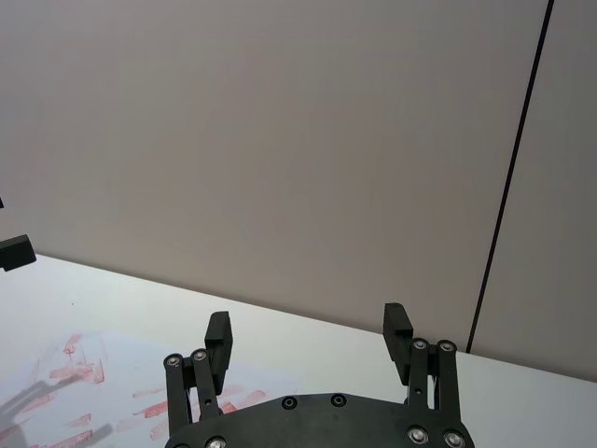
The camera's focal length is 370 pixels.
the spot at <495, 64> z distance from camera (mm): 310
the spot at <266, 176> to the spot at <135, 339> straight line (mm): 244
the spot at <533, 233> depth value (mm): 347
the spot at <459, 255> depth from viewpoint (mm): 380
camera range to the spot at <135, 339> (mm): 429
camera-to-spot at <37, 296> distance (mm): 493
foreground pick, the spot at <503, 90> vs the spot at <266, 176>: spot at <503, 90>
